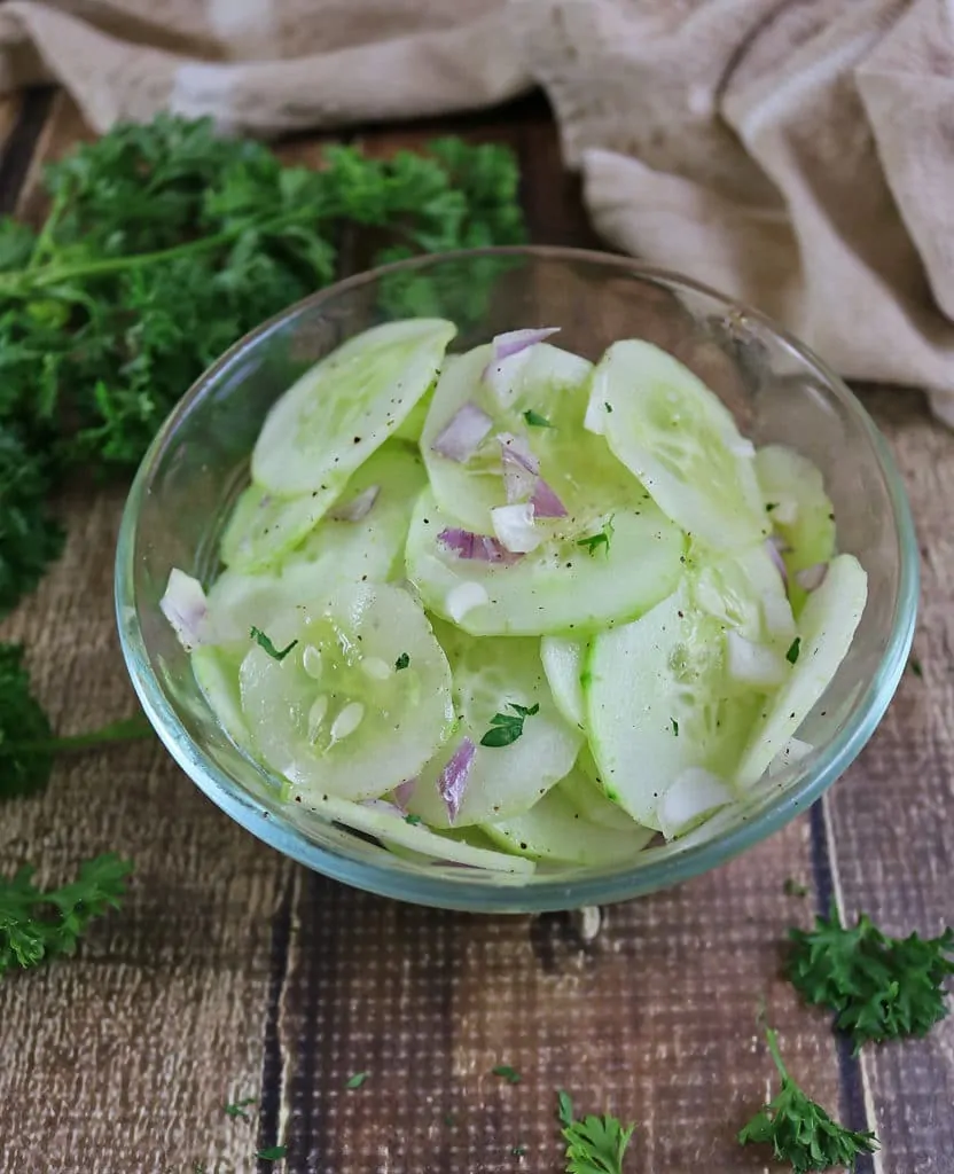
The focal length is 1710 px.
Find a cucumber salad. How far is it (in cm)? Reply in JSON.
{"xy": [519, 600], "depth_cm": 31.2}
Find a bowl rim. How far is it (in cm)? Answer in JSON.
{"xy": [537, 890], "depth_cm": 30.1}
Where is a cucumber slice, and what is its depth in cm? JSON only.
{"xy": [547, 574], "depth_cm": 31.6}
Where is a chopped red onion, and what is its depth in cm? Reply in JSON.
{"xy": [186, 609], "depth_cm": 34.1}
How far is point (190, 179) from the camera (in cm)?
46.3
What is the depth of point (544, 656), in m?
0.312
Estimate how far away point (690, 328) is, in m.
0.386
